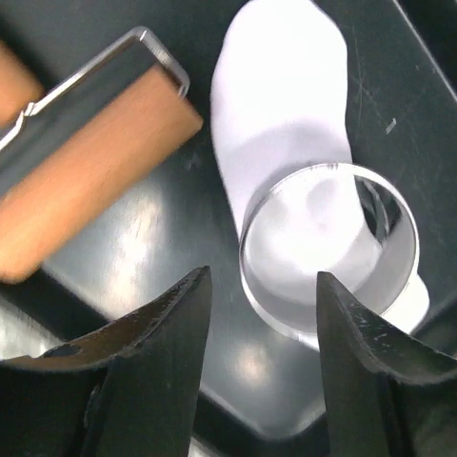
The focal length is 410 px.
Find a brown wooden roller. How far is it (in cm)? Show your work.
Pixel: (149, 119)
Endpoints: (55, 151), (104, 208)
Apparent size = sqrt((104 - 55)**2 + (208 - 151)**2) = 75 px
Real size ~ 2.9 cm
Depth = focal length * real size / apparent size = 410 * 2.9 / 75 = 15.9 cm
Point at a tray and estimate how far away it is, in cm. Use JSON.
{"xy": [447, 133], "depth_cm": 21.5}
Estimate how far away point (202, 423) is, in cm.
22.4
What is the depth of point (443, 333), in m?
0.242
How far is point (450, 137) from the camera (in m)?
0.216
